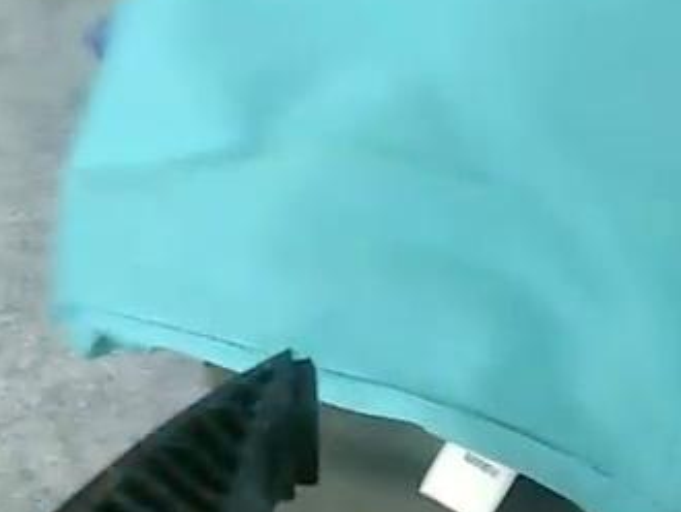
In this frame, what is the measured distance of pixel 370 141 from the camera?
7.12 inches

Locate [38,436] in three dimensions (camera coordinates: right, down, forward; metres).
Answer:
(-0.074, 0.044, 0.233)

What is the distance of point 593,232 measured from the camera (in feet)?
0.573

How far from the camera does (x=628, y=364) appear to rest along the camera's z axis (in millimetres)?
171

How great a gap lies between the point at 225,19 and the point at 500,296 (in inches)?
3.08

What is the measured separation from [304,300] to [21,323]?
0.094m

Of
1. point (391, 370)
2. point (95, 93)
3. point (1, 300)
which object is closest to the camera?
point (391, 370)

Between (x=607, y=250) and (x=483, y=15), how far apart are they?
5.2 centimetres

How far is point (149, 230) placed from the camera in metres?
0.179

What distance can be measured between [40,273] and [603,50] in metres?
0.141

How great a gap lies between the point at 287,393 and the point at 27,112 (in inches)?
5.39

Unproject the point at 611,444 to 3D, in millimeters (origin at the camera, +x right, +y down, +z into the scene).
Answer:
(50, 35, 170)

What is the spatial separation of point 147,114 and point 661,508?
0.124m

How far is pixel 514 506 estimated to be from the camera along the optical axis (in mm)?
181

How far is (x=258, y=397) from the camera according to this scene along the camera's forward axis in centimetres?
11.9

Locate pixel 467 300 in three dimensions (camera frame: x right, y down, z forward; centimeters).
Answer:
(2.3, 0.8, 17.1)

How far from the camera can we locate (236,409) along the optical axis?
11.6 centimetres

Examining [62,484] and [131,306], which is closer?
[131,306]

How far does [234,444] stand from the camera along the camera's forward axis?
0.111 metres

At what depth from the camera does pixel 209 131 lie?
186mm

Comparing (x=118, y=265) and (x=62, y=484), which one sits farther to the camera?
(x=62, y=484)

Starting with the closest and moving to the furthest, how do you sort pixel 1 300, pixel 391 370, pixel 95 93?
pixel 391 370 → pixel 95 93 → pixel 1 300

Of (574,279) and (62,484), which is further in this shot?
(62,484)
